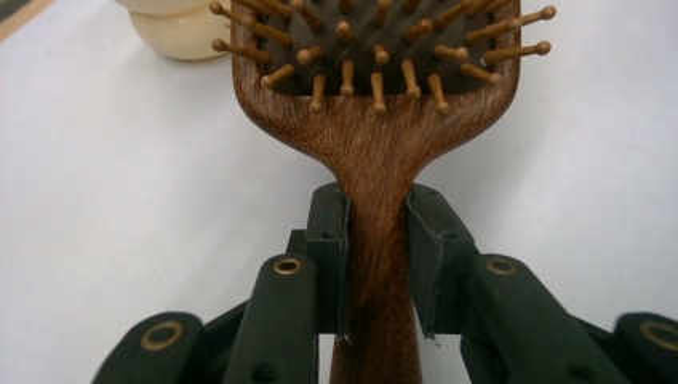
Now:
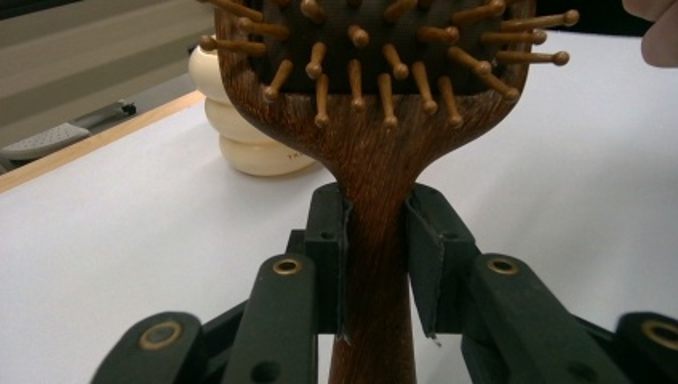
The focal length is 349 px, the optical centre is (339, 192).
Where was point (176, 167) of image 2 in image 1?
[91, 66]
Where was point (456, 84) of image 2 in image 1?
on the gripper
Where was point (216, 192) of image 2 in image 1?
[149, 91]
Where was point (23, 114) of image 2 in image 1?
out of view
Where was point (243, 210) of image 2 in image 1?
[187, 108]
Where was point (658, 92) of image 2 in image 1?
out of view
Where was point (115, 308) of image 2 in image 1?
[65, 252]
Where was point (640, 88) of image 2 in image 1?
out of view
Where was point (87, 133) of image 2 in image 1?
out of view
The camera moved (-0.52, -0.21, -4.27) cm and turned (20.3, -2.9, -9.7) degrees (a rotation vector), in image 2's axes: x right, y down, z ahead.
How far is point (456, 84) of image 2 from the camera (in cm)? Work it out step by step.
Same point in image 1: it moves with the camera, so can't triangulate
Depth ≈ 8.0 cm
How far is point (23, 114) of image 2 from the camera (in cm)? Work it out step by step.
Same point in image 1: out of view, so can't triangulate
Depth ≈ 109.8 cm
